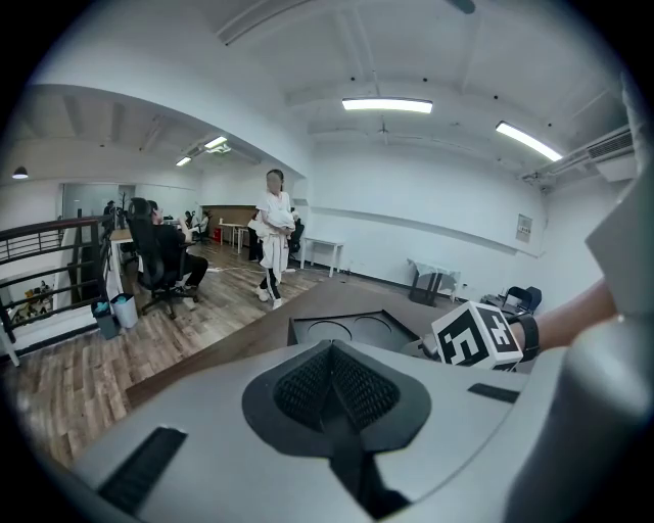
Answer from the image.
### am i right that pixel (193,228) is further from camera than pixel (468,281)
yes

### What's the depth to pixel (426,276) (feet)? Roughly is fine.
11

### What's the distance to the person at pixel (273,236) from the camera position (feet)? Roughly is fine.
6

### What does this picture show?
A wide-angle view from a gripper over a table shows a bright office with a wooden floor, where one person is walking, others are sitting, and an arm with a black wristband reaches in beside a patterned black-and-white cube.

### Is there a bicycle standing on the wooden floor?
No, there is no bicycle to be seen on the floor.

### Find out if pixel (432,235) is farther than 20 feet from the camera
no

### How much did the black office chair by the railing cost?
The photo can't show what the chair cost.

